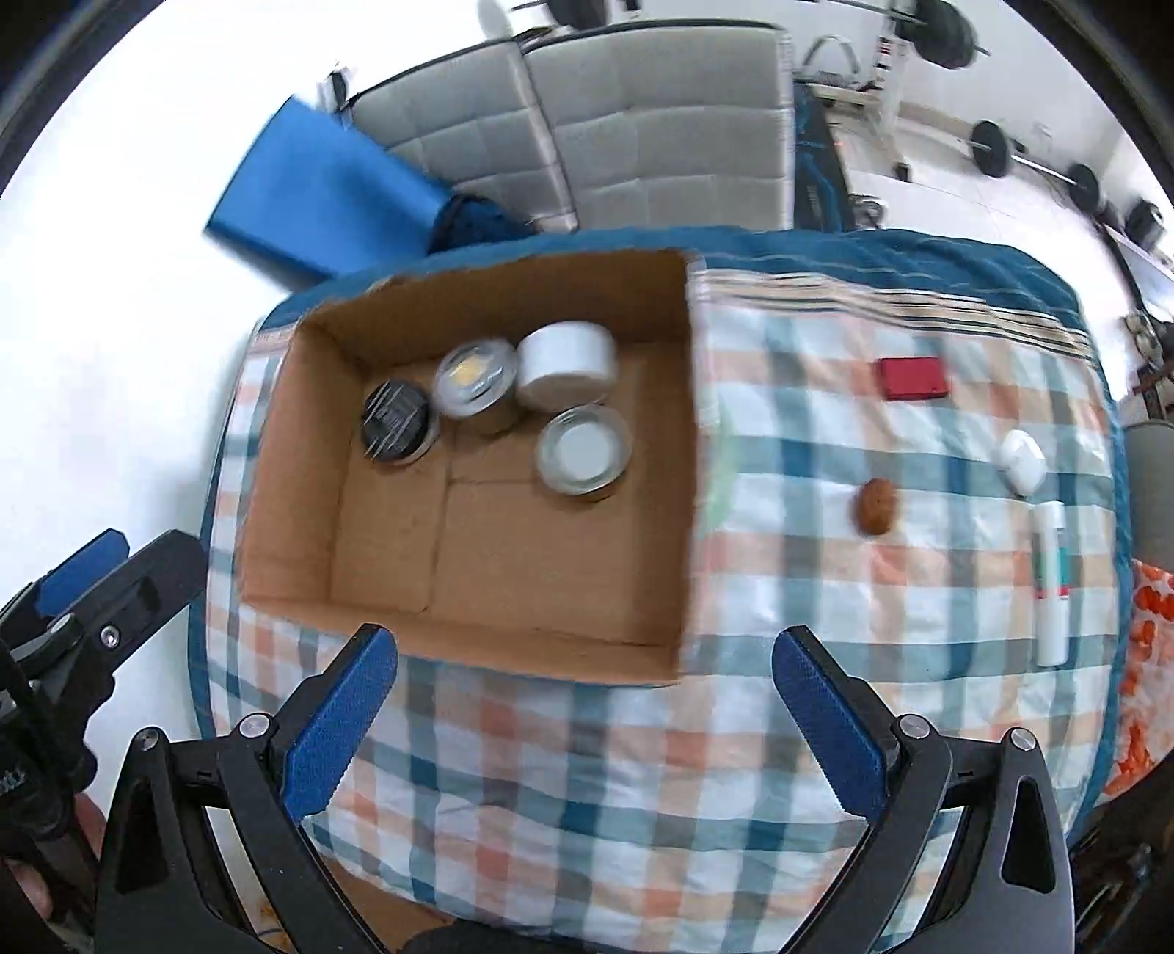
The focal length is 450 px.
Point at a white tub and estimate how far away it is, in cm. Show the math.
Position in the image: (567, 360)
Edge pixels: (517, 374), (616, 357)
Size in pixels = √((616 − 517)² + (374 − 357)²) = 100 px
Physical size ≈ 7.4 cm
Distance from the camera = focal length × physical size ÷ size in pixels = 450 × 7.4 ÷ 100 = 33.3 cm
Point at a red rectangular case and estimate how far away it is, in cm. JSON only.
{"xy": [912, 379], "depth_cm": 29.6}
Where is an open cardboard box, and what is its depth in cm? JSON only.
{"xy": [558, 632], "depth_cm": 33.4}
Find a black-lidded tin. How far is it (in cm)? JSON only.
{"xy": [397, 423], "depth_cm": 37.4}
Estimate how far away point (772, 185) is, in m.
0.597
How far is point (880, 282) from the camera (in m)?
0.311
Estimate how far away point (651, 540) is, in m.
0.331
